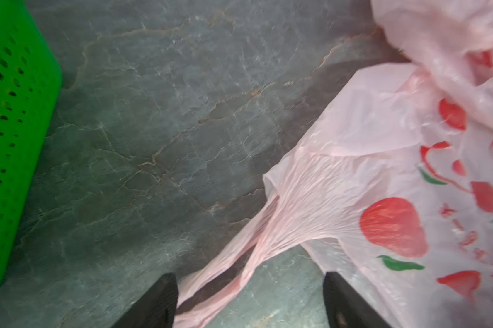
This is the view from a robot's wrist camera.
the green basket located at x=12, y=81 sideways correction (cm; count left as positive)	+14.3
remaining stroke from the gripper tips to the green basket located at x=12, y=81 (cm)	6.9
